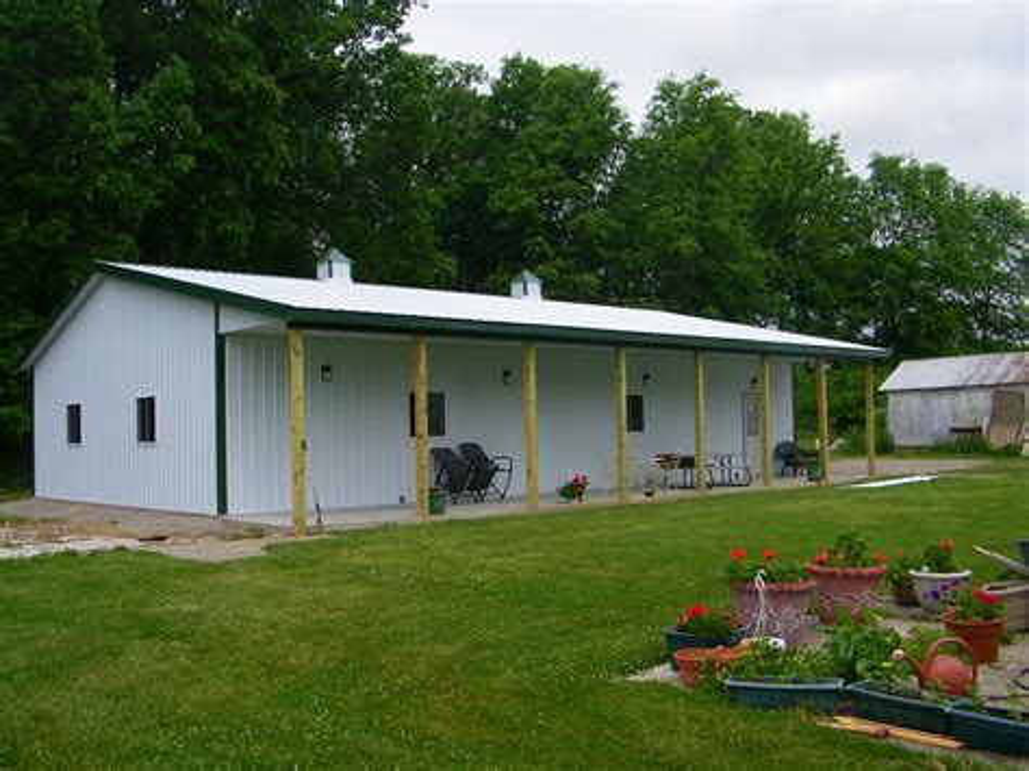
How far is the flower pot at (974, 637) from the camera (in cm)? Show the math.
Edges: (943, 622), (1003, 622)
True size ≈ 31.9 cm
Size in pixels = 1003 - 943 = 60 px
Focal length ≈ 1110 px
Distance from the camera = focal length * true size / size in pixels = 1110 * 31.9 / 60 = 590.1 cm
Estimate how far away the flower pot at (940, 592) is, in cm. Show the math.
Edges: (910, 576), (971, 576)
True size ≈ 39.9 cm
Size in pixels = 971 - 910 = 61 px
Distance from the camera = focal length * true size / size in pixels = 1110 * 39.9 / 61 = 726.0 cm
